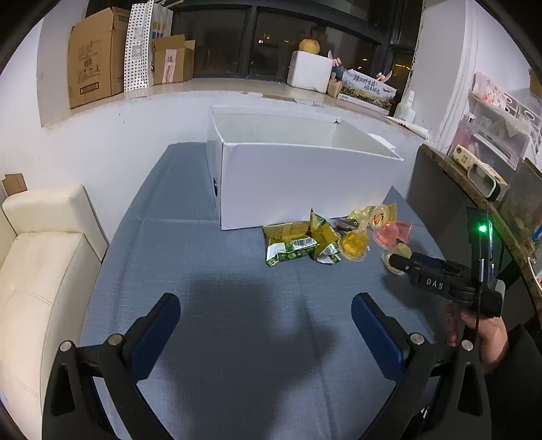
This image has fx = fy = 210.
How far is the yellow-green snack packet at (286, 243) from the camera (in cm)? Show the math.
Physical size ≈ 5.6 cm
Endpoints: (266, 246), (315, 239)
Size in pixels = sqrt((315 - 266)^2 + (246 - 239)^2) = 49 px
Depth = focal length * physical size / size in pixels = 210 * 5.6 / 49 = 24.0 cm
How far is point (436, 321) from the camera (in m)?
0.206
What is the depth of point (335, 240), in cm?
22.5
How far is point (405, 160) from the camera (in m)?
0.624
